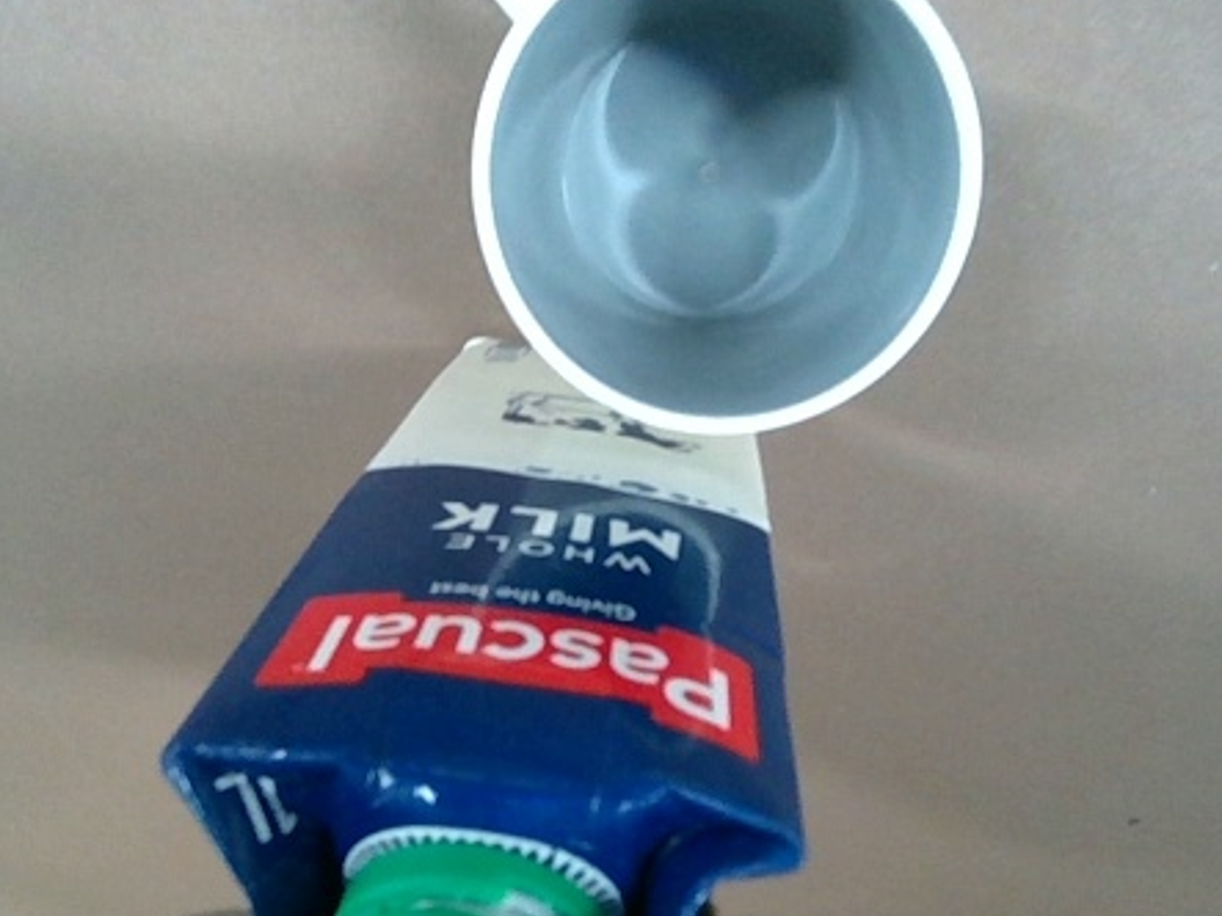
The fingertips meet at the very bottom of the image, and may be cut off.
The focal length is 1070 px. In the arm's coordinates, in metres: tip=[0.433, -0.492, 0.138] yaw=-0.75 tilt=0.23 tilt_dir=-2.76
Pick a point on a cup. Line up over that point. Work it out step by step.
Cup: pixel (726, 131)
Going straight down, the gripper lands at: (586, 580)
Gap right in the picture ≈ 0.035 m
Gap up in the picture ≈ 0.118 m
Picture right, in the arm's axes = (cos(yaw), sin(yaw)) = (cos(-0.75), sin(-0.75)) = (0.732, -0.682)
Picture up, in the arm's axes = (-sin(yaw), cos(yaw)) = (0.682, 0.732)
Move = gap right * picture right + gap up * picture up = 0.035 * (0.732, -0.682) + 0.118 * (0.682, 0.732) = (0.106, 0.063) m
Target = tip + move = (0.433, -0.492) + (0.106, 0.063) = (0.539, -0.429) m
Distance to move = sqrt(0.106^2 + 0.063^2) = 0.123 m
Lined up to begin with (within 0.02 m)? 0.123 >= 0.02, so no
